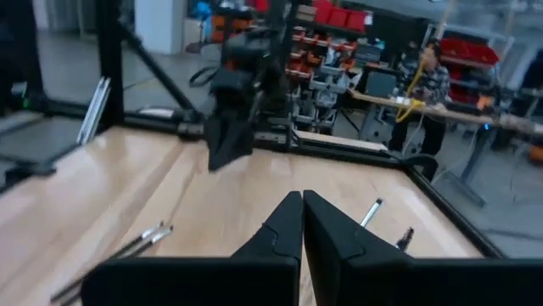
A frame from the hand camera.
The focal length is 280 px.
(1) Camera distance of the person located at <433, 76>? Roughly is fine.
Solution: 8 feet
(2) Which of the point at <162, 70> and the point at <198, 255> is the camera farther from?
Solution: The point at <162, 70>
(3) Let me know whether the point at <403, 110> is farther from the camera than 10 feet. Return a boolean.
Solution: False
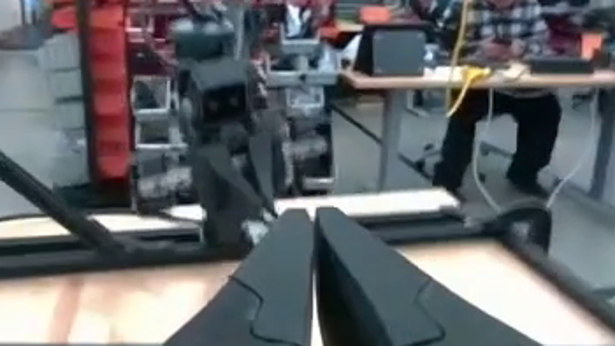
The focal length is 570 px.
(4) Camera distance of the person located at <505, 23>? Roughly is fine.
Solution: 9 feet
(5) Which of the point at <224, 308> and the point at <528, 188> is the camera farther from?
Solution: The point at <528, 188>
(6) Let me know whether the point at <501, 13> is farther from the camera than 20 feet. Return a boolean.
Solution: False
